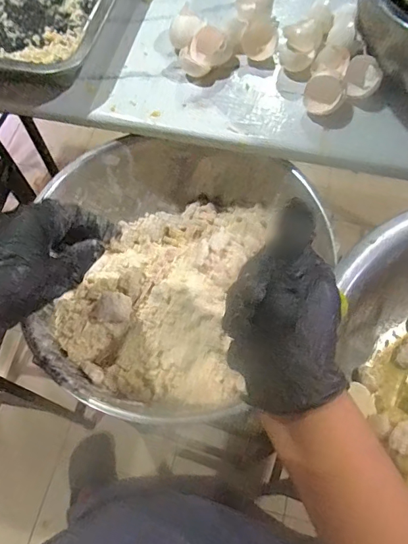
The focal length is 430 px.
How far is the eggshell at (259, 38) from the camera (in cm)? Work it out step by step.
Opposite edges: (259, 20), (259, 61)
True size: about 4.8 cm
Size in the image = 61 - 20 = 41 px
Depth = focal length * true size / size in the image = 430 * 4.8 / 41 = 50.3 cm
